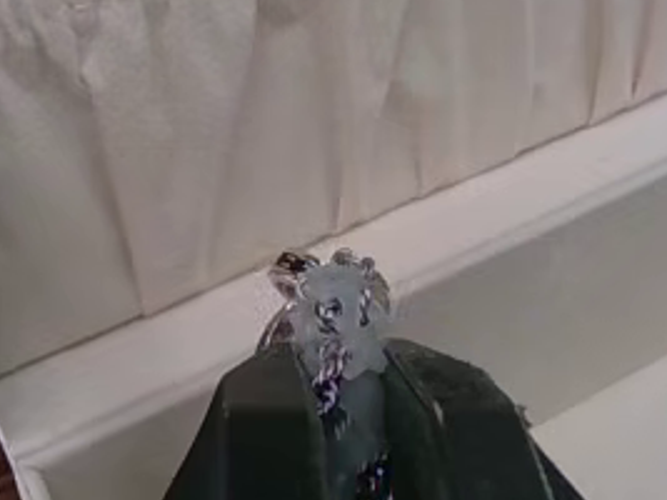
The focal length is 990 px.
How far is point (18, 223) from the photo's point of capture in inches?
5.82

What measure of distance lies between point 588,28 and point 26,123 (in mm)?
109

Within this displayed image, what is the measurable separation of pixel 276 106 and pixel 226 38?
15 millimetres

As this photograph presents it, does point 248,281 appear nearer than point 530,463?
No

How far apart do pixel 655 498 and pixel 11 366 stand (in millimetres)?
119

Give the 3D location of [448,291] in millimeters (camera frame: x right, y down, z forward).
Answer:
(19, 7, 166)

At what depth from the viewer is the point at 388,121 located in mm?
176

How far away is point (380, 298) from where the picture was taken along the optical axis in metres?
0.101

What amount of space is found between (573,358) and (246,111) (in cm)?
8.2

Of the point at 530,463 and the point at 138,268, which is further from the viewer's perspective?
the point at 138,268

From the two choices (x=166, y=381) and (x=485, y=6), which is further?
(x=485, y=6)

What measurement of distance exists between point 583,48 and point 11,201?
0.112 meters

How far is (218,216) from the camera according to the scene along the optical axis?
165 mm

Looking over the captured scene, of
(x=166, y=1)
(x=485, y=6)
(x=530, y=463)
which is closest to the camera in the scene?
(x=530, y=463)

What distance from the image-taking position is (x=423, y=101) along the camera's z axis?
17.8 cm

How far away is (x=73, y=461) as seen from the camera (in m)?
0.137

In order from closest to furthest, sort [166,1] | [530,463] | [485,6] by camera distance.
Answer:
1. [530,463]
2. [166,1]
3. [485,6]

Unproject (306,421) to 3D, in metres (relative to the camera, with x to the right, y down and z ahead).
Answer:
(-0.002, 0.013, 0.075)

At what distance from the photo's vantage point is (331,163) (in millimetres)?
173

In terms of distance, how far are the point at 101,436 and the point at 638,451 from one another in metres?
0.109

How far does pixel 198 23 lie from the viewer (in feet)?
0.495

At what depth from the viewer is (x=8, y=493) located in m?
0.137

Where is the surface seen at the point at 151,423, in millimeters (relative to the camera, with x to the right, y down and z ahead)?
(-27, 25, 143)
